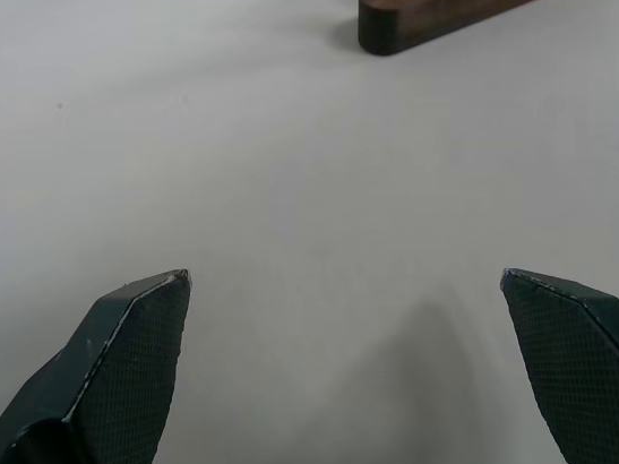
Please determine whether the point at (x=568, y=359) is closer to the camera than the point at (x=495, y=25). Return a boolean.

True

Which of the point at (x=536, y=278) and the point at (x=388, y=42) is at the front, depth-wise?

The point at (x=536, y=278)

Please compute the straight-line distance between the point at (x=495, y=25) and the point at (x=388, y=42). (in mm) Write numbers in words.

Fifty-five millimetres

Give the depth of the point at (x=302, y=396) relative to the camera. (in mm) Write numbers in words.

One hundred seven millimetres

Need to know if the point at (x=112, y=378) is further from the camera than the point at (x=287, y=397). Return a boolean.

False

